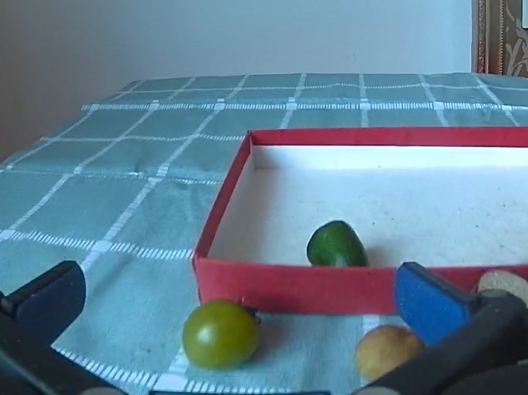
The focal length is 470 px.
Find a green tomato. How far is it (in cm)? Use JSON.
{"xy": [220, 333], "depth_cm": 19.4}
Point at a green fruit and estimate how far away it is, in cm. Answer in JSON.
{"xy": [338, 245], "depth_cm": 23.8}
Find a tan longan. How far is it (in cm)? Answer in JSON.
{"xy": [388, 351], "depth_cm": 17.8}
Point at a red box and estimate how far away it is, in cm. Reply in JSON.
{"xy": [292, 288], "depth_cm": 22.3}
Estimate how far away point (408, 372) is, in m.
0.067
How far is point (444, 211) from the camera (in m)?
0.310
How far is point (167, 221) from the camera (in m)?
0.337
